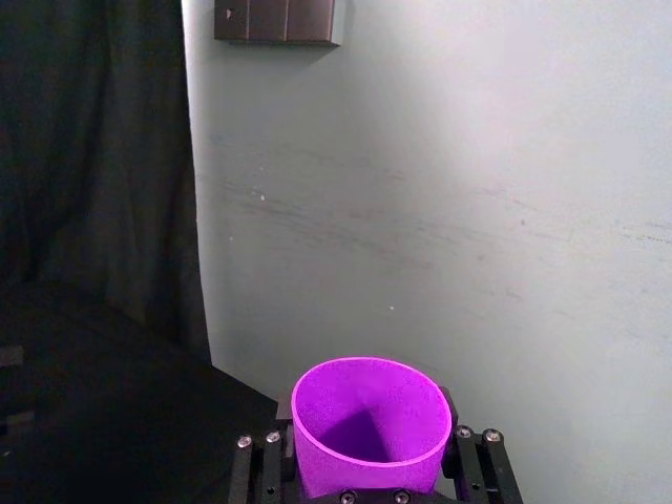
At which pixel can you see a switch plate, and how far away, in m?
[277, 21], 0.718 m

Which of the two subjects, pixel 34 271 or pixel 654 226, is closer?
pixel 654 226

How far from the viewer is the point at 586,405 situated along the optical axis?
0.626 metres

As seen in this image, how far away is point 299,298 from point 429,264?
303mm

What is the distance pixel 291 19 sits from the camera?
70.3 cm

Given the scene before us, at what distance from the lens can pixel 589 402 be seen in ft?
2.045

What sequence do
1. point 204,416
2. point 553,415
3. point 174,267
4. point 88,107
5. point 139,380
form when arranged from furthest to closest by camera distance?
point 174,267 → point 88,107 → point 553,415 → point 139,380 → point 204,416

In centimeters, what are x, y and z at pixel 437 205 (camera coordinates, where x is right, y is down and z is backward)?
(16.7, -7.8, -67.7)

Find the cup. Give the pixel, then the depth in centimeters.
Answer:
(371, 436), 16.0 centimeters

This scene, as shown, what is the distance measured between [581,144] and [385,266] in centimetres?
35.5

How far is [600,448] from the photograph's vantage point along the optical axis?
2.071 ft

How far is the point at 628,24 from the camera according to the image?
0.502m

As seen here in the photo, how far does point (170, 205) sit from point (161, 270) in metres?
0.149

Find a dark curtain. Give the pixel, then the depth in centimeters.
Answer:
[95, 188], 83.0 centimeters

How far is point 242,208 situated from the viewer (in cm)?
90.6

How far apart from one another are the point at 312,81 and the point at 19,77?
48.7 centimetres

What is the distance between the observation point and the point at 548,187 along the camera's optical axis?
0.586 meters

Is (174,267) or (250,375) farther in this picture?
(250,375)

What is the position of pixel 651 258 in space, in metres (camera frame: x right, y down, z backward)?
(0.418, 0.008, -0.541)

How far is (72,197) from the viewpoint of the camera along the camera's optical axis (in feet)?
2.643
